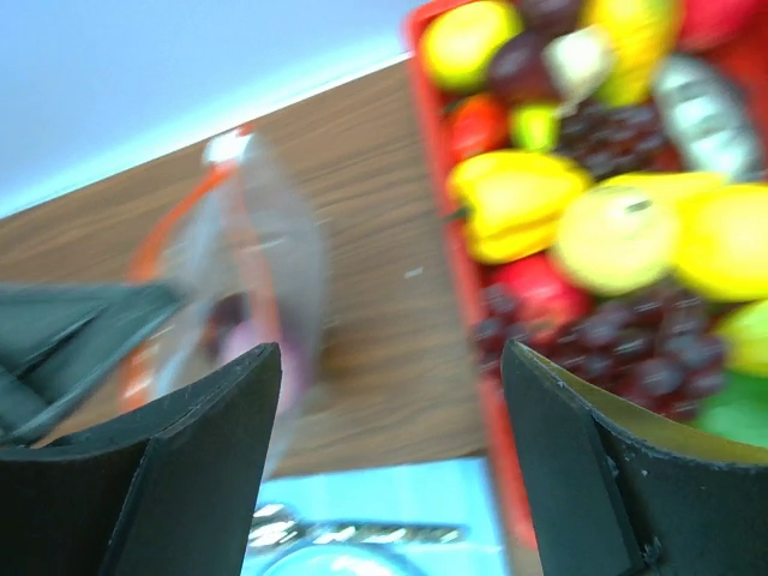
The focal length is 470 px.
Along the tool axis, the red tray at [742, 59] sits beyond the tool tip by 31 centimetres.
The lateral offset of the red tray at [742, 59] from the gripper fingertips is 29 centimetres right.
